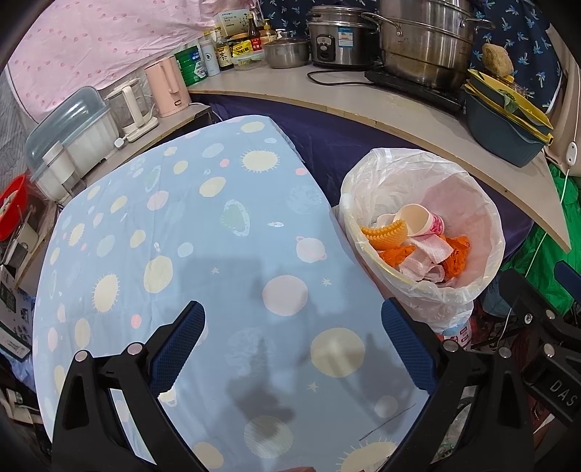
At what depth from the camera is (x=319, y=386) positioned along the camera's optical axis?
17.5 cm

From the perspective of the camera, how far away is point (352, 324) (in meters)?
0.209

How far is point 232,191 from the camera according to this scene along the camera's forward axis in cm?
33.0

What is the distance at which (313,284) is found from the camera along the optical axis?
23.8 centimetres

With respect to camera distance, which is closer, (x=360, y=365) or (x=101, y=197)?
(x=360, y=365)

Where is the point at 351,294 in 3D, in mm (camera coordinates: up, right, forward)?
(-63, 65, 228)

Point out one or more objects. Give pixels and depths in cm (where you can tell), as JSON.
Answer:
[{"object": "pink paper cup", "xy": [423, 220], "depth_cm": 31.2}, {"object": "clear plastic bag", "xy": [483, 232]}, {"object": "blue planet-print tablecloth", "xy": [200, 236], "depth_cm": 28.5}]

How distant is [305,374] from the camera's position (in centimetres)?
18.2

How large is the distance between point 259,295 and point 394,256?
18.2 centimetres

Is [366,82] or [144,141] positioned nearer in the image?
[366,82]

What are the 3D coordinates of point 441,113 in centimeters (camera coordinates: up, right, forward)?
(29.7, 36.6, 39.4)

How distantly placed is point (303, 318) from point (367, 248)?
0.323 feet

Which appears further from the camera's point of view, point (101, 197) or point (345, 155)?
point (345, 155)

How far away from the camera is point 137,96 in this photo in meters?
0.540

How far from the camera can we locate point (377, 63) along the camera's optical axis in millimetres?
625

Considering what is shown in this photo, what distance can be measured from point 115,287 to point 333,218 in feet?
1.082

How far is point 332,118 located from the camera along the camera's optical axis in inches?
20.14

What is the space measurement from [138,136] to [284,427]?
89.4cm
